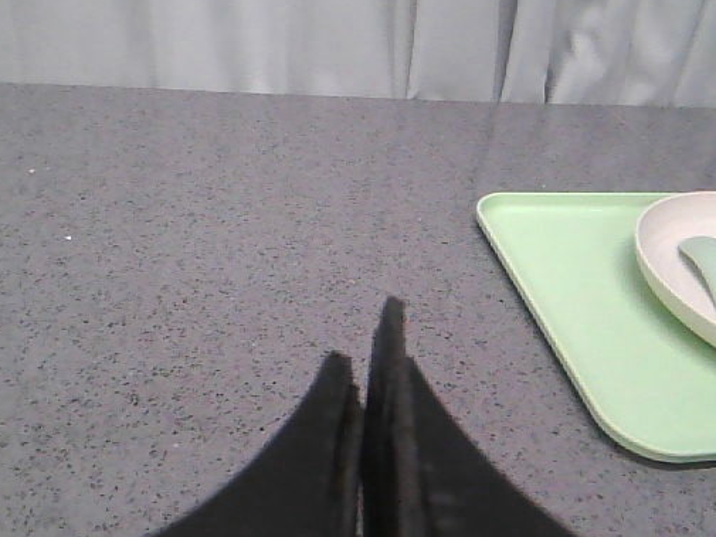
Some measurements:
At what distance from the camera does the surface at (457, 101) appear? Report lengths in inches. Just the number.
30.0
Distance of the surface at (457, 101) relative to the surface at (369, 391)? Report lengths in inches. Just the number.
26.6
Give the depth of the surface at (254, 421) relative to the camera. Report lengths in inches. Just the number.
13.8
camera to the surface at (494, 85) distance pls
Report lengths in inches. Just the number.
30.1
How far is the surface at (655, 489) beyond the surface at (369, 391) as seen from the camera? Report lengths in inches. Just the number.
8.3
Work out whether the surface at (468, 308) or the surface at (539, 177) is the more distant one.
surface at (539, 177)
